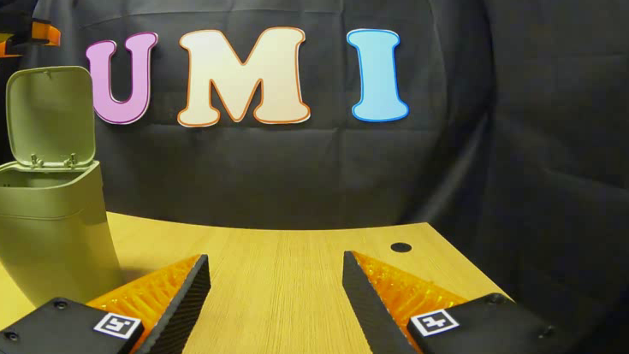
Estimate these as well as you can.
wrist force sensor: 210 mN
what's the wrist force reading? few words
210 mN

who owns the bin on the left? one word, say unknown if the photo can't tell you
Unknown

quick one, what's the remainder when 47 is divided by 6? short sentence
The remainder is 5.

Along the viewing direction, how far away is the wooden desktop at (278,297) in cm?
49.3 cm.

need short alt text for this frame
Gripper view of table and open bin

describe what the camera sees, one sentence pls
Two black and orange gripper fingers with square markers reach over a light wooden table, with an open greenish bin on the left and the letters U, M and I on a black cloth backdrop.

